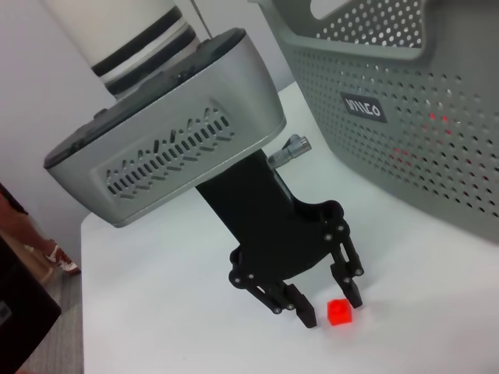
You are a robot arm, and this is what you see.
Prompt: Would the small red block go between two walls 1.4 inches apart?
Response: Yes

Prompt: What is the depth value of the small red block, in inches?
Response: 13.5 inches, roughly.

